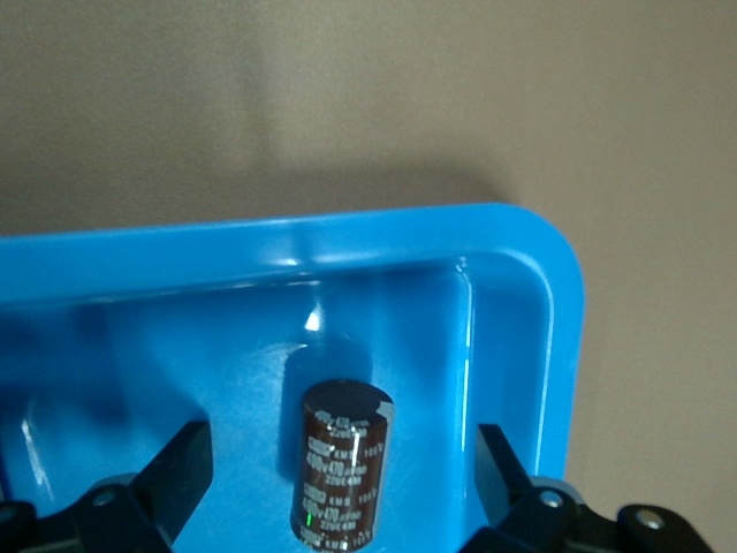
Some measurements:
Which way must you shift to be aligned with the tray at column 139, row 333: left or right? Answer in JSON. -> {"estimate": "left"}
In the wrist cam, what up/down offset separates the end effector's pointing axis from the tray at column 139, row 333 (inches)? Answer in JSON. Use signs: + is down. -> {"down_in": -2.0}
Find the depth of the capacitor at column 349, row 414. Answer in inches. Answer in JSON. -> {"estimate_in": 5.2}
